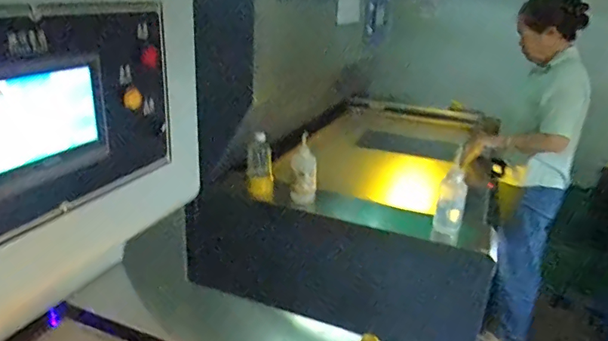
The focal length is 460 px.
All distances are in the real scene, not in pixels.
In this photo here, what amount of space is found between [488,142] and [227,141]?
1.193 metres

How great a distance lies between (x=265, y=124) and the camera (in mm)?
1381

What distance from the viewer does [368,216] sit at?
53.71 inches

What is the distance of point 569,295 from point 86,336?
2.278 m

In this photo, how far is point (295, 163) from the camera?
1355mm

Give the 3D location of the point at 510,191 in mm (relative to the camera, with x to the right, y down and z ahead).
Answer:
(944, 94, 2118)

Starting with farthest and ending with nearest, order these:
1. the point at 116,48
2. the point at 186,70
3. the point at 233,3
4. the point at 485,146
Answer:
the point at 485,146 > the point at 233,3 > the point at 186,70 > the point at 116,48

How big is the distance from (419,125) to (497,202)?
68.3 centimetres

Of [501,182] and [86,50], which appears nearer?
[86,50]

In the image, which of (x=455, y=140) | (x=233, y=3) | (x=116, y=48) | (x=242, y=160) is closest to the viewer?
(x=116, y=48)

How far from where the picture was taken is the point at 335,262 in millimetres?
1473

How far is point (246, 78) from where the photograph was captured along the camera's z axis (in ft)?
4.347

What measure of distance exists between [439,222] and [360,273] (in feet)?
0.986

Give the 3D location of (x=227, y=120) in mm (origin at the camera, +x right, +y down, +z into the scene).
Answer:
(-236, -153, 1427)

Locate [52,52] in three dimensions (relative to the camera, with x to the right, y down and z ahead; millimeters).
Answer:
(-295, -139, 545)

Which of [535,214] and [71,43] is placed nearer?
[71,43]

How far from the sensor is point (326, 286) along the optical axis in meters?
1.513

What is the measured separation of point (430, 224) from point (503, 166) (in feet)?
2.949

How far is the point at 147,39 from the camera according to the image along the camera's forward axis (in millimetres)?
683

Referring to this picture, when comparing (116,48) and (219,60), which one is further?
(219,60)

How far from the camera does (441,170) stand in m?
2.340

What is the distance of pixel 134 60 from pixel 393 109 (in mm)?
2276

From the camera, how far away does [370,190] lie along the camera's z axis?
2.695m
